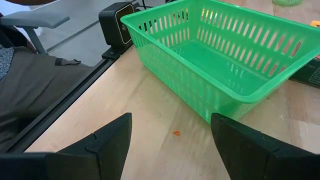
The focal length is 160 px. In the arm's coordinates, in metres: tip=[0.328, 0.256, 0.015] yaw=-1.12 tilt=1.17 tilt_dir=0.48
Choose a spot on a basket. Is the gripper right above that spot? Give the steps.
Basket: pixel (210, 59)
Spot straight below the gripper: (174, 140)
Gap right in the image ≈ 0.053 m
Gap up in the image ≈ 0.108 m
Image right, in the arm's axes = (cos(yaw), sin(yaw)) = (cos(-1.12), sin(-1.12)) = (0.436, -0.900)
Image up, in the arm's axes = (-sin(yaw), cos(yaw)) = (0.900, 0.436)
Move = gap right * image right + gap up * image up = 0.053 * (0.436, -0.900) + 0.108 * (0.900, 0.436) = (0.120, -0.001) m
Target = tip + move = (0.328, 0.256) + (0.120, -0.001) = (0.448, 0.255) m
Length of the move = sqrt(0.120^2 + (-0.001)^2) = 0.120 m
Lined up (within 0.02 m)? 0.120 >= 0.02, so no
